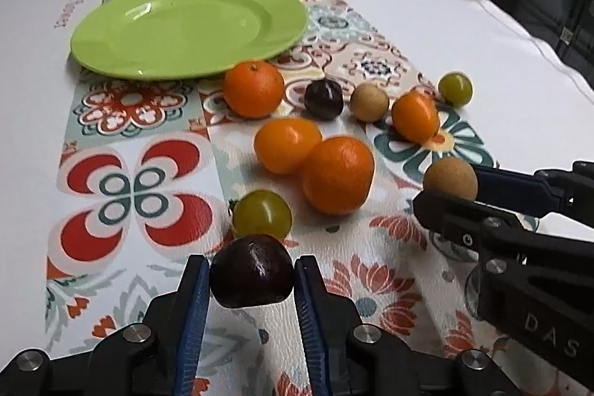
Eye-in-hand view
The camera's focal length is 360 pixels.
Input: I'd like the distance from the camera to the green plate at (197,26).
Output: 13 inches
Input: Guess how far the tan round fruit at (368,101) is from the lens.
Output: 9 inches
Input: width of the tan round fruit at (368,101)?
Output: 1 inch
